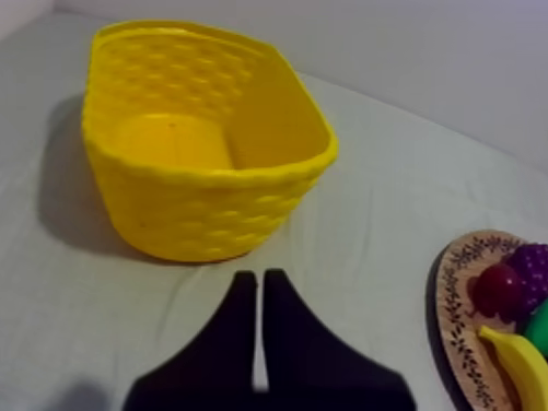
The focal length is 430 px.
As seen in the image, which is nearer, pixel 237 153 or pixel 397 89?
pixel 237 153

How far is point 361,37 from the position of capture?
637 millimetres

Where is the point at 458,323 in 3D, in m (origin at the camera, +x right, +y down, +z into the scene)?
(0.181, 0.114, 0.373)

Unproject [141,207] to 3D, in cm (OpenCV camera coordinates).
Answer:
(-9.3, 0.1, 28.9)

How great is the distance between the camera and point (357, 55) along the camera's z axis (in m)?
0.66

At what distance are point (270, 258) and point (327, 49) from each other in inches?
16.37

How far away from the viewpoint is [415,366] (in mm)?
338

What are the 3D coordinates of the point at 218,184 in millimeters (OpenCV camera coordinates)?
(-36, -14, 274)

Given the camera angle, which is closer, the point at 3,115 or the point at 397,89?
the point at 3,115

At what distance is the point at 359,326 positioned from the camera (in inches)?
14.01

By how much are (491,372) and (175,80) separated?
0.45m

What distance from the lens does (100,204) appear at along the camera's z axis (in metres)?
0.37

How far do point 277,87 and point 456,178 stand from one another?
0.34m

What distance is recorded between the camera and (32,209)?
1.109ft

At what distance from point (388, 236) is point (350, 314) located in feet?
0.42

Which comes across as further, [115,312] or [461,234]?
[461,234]

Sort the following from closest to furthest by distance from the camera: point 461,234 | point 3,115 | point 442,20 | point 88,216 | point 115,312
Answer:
1. point 115,312
2. point 88,216
3. point 3,115
4. point 461,234
5. point 442,20

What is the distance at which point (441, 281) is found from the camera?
40.5 centimetres

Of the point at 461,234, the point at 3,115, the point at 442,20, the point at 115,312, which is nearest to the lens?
the point at 115,312

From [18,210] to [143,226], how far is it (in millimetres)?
137

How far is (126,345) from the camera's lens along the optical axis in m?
0.28

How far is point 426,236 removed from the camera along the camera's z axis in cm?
47.6

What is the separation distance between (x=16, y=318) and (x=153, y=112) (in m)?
0.28
